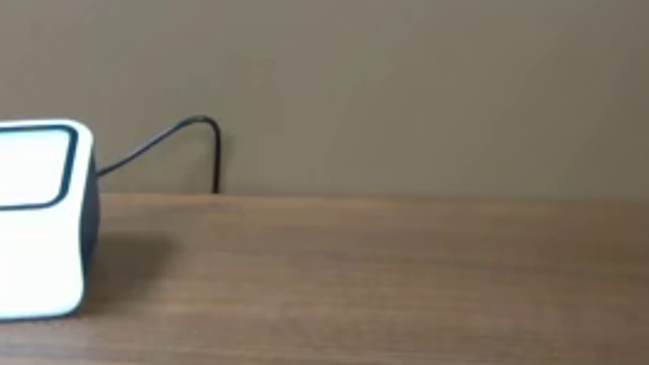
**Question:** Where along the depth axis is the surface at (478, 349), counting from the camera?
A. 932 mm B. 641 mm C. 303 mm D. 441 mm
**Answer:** D.

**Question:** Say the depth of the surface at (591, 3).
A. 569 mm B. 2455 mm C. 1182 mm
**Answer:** A.

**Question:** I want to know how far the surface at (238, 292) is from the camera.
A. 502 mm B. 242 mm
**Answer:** A.

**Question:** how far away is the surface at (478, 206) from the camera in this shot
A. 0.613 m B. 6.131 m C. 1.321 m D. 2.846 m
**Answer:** A.

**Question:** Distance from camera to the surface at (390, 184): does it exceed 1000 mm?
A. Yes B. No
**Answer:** B.

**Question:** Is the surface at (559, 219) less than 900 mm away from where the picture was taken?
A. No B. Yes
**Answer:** B.

